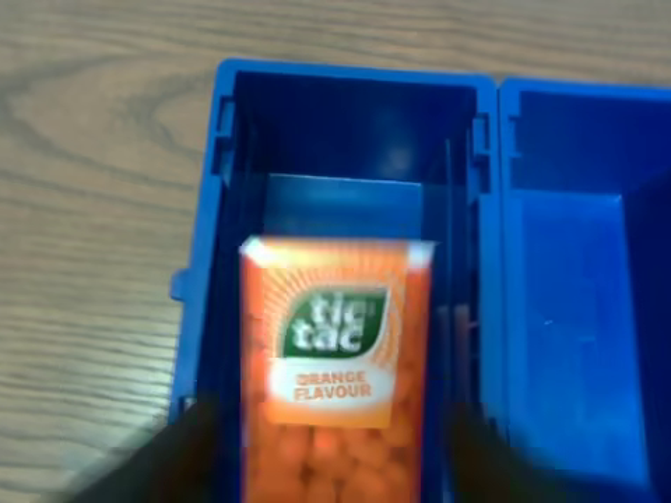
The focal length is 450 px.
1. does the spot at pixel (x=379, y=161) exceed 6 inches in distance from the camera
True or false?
true
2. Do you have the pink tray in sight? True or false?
false
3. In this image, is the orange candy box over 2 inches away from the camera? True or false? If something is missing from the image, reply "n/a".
true
